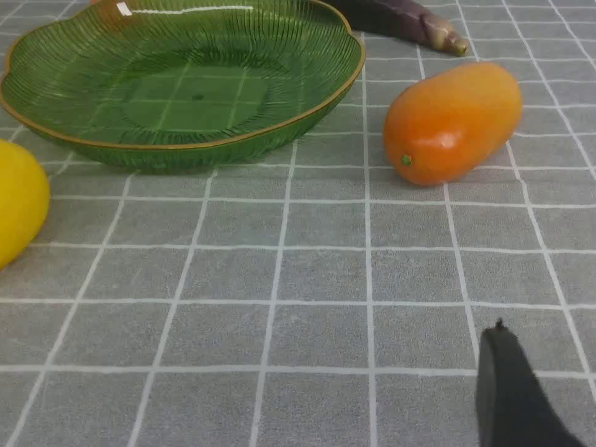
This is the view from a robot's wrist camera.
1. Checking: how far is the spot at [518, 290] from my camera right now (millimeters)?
The spot at [518, 290] sits about 281 millimeters away.
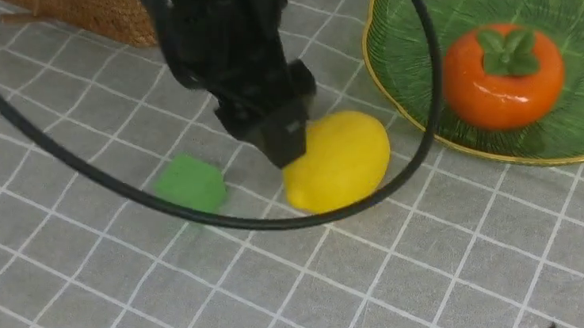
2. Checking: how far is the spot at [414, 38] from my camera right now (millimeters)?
The spot at [414, 38] sits about 618 millimeters away.
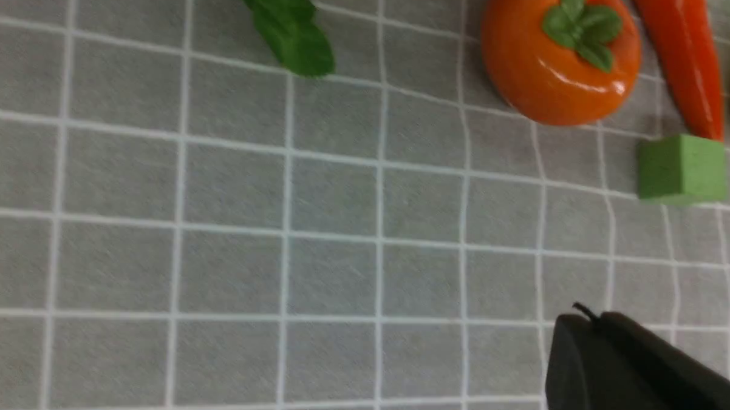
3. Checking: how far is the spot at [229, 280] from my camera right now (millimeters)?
The spot at [229, 280] sits about 266 millimeters away.
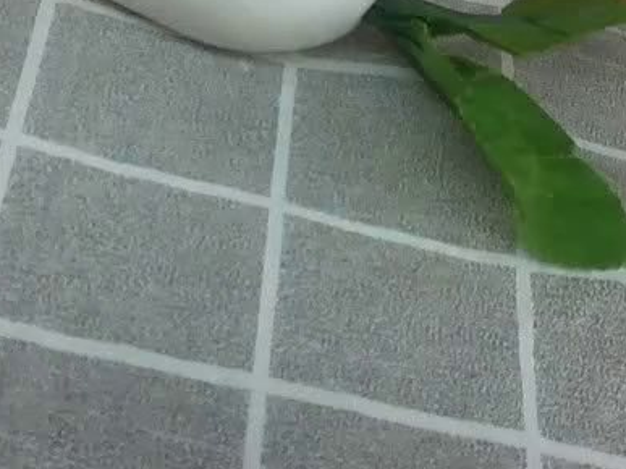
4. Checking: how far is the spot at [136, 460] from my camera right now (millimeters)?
The spot at [136, 460] sits about 237 millimeters away.
